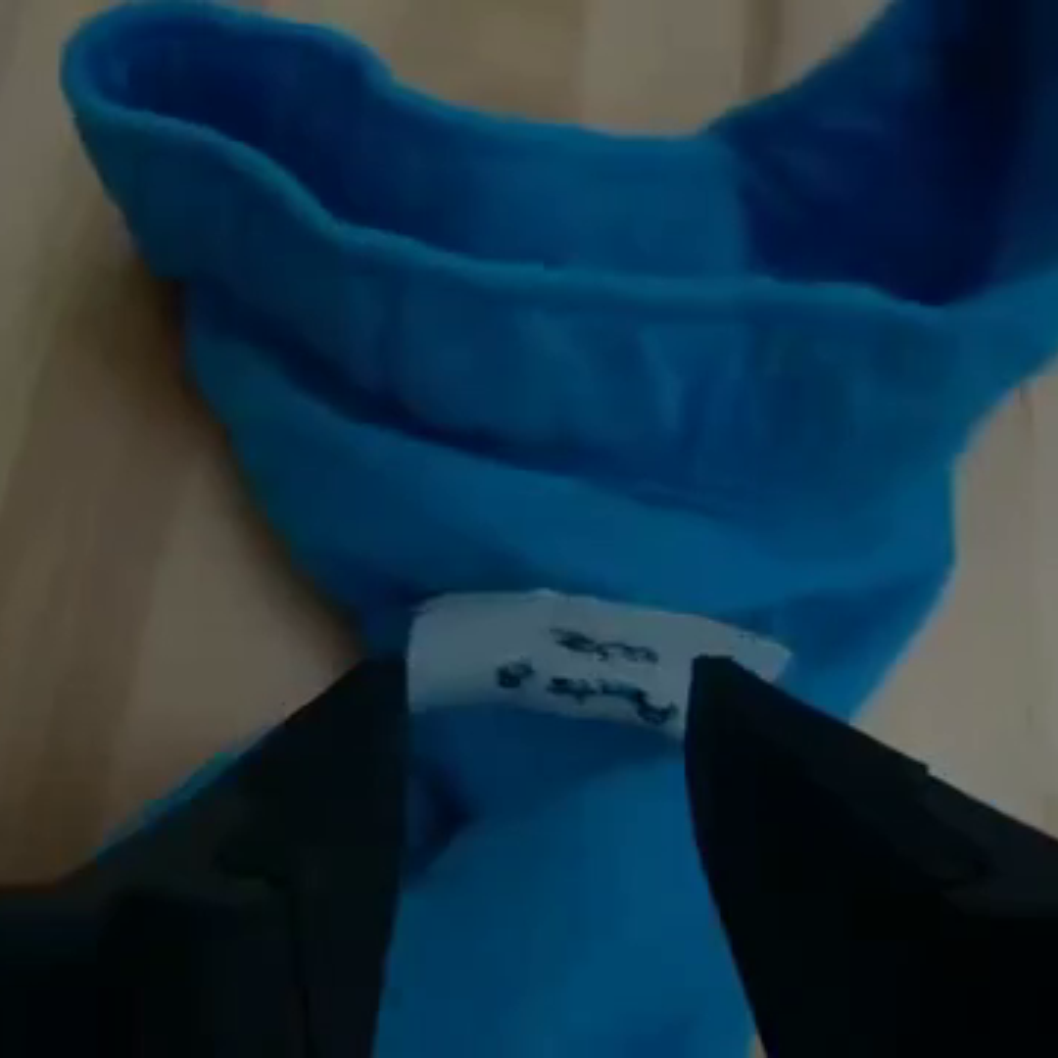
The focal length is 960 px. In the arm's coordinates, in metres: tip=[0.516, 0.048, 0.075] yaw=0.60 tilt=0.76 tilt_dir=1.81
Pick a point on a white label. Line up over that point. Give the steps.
White label: pixel (592, 662)
Going straight down, the gripper lands at: (451, 754)
Offset right in the picture ~ 0.018 m
Offset up in the picture ~ 0.013 m
Picture right, in the arm's axes = (cos(yaw), sin(yaw)) = (cos(0.60), sin(0.60)) = (0.825, 0.565)
Picture up, in the arm's axes = (-sin(yaw), cos(yaw)) = (-0.565, 0.825)
Move = offset right * picture right + offset up * picture up = 0.018 * (0.825, 0.565) + 0.013 * (-0.565, 0.825) = (0.008, 0.021) m
Goal = tip + move = (0.516, 0.048) + (0.008, 0.021) = (0.524, 0.069) m
Length of the move = sqrt(0.008**2 + 0.021**2) = 0.022 m
Already lined up (within 0.02 m)? 0.022 >= 0.02, so no
